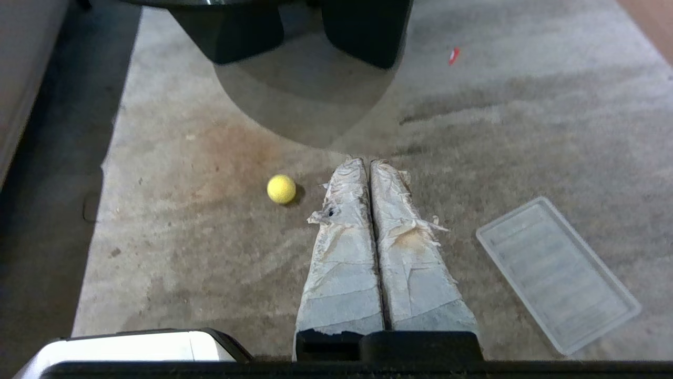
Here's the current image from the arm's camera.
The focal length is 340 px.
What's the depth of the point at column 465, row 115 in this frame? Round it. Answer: 87 centimetres or so.
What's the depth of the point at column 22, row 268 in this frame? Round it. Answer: 81 centimetres or so.
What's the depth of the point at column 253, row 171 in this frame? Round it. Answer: 86 centimetres or so.
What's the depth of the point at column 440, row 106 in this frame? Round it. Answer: 89 centimetres or so.
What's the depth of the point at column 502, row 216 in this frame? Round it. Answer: 74 centimetres or so.
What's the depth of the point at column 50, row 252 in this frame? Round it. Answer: 82 centimetres or so.
